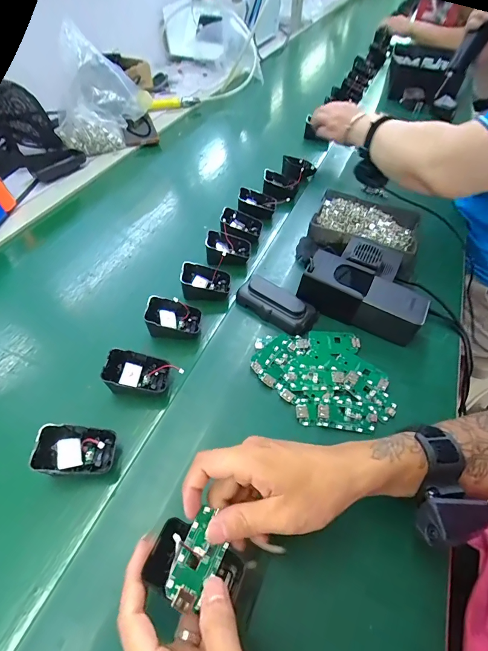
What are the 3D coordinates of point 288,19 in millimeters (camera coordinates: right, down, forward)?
(193, -1333, 1503)

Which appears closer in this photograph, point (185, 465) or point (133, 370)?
point (185, 465)

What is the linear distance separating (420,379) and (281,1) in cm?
166.2

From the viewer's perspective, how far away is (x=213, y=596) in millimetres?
231

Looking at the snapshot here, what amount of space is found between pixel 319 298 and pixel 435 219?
1.060ft

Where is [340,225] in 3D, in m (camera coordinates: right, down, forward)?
(0.157, -0.163, 0.562)

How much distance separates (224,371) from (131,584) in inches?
9.16

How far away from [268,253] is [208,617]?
0.448 metres

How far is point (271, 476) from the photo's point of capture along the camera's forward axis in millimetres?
249

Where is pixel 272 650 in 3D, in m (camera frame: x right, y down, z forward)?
(0.022, 0.249, 0.265)

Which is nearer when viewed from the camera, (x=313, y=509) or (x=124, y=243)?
(x=313, y=509)

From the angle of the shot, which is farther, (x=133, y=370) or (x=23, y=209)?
(x=23, y=209)

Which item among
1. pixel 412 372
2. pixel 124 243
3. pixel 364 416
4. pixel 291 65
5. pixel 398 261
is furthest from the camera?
pixel 291 65

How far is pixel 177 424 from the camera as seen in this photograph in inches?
14.34

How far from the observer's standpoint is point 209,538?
0.252 meters

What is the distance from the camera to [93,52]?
65.2 centimetres

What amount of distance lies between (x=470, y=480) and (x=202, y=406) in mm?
263

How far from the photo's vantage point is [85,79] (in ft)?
2.248

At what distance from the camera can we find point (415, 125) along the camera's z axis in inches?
20.26

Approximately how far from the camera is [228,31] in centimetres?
108.2

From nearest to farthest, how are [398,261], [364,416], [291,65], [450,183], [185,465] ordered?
[185,465] → [364,416] → [398,261] → [450,183] → [291,65]

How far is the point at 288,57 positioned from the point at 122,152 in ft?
3.344

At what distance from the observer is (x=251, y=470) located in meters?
0.249
